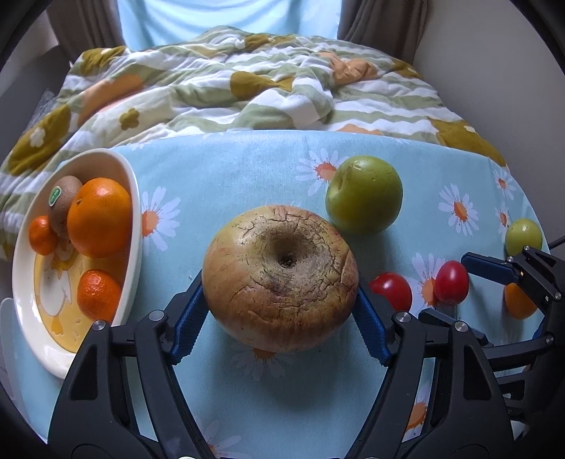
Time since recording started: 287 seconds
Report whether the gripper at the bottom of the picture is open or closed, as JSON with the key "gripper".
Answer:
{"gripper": "open"}
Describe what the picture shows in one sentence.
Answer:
A black gripper reaches toward a large, brownish round fruit on a blue daisy-print cloth, with a green fruit, small red fruits and a plate of orange fruits around it and a rumpled flowered quilt behind.
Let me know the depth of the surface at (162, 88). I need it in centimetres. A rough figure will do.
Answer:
47
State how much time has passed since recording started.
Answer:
287 seconds
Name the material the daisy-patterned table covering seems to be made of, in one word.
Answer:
Fabric
